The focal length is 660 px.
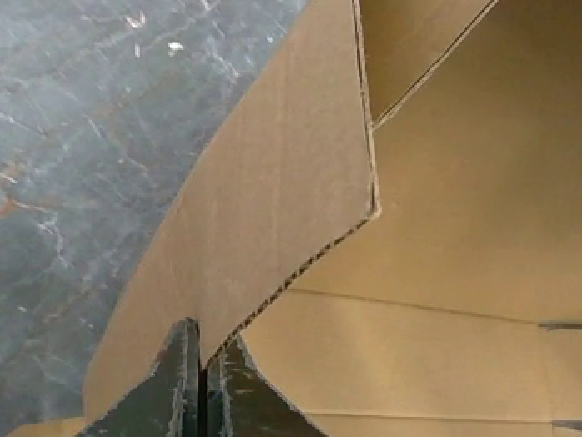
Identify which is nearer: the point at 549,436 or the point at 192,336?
the point at 192,336

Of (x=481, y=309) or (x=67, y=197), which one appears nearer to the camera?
(x=67, y=197)

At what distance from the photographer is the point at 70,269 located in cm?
27.1

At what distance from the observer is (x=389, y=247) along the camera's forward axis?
0.933ft

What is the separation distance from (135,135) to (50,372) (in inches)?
4.81

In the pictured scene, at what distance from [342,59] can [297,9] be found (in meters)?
0.311

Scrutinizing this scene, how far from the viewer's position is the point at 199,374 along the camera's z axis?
11.0 centimetres

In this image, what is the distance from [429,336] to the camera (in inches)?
13.10

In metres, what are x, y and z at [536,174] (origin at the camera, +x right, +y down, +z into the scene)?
(0.089, -0.016, 0.254)

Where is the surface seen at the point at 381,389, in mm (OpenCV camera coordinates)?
(41, 80, 308)

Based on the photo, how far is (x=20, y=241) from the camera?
0.866 feet

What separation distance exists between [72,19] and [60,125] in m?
0.063

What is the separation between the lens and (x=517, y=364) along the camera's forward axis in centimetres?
35.1

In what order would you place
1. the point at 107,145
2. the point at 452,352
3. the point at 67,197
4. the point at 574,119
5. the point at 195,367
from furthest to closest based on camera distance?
the point at 452,352 > the point at 107,145 > the point at 67,197 > the point at 574,119 > the point at 195,367

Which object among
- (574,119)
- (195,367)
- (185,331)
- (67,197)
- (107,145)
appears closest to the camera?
(195,367)

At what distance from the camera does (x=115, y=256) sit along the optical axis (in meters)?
0.285

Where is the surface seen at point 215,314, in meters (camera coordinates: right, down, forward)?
(-0.015, 0.019, 0.125)

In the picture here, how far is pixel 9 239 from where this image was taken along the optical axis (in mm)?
262

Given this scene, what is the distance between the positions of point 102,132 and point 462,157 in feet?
0.540

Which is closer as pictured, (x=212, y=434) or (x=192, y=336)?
(x=212, y=434)

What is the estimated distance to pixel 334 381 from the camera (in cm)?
29.8

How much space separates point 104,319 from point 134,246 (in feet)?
0.125
